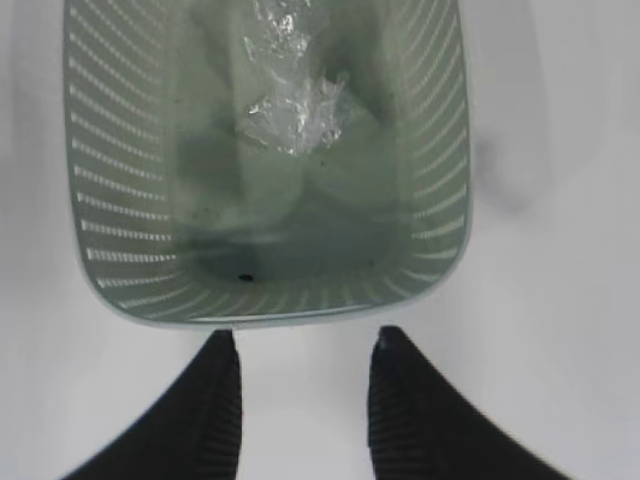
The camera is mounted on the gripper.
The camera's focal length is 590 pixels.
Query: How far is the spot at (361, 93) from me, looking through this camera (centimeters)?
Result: Roughly 31.3 cm.
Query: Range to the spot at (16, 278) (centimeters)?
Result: Roughly 31.4 cm.
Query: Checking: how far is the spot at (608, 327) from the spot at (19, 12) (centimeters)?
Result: Roughly 35.9 cm.
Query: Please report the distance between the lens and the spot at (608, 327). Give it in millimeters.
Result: Roughly 292 mm.
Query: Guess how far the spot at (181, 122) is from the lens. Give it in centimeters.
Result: Roughly 31.5 cm.
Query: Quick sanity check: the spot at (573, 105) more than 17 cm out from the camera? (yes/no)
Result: Yes.
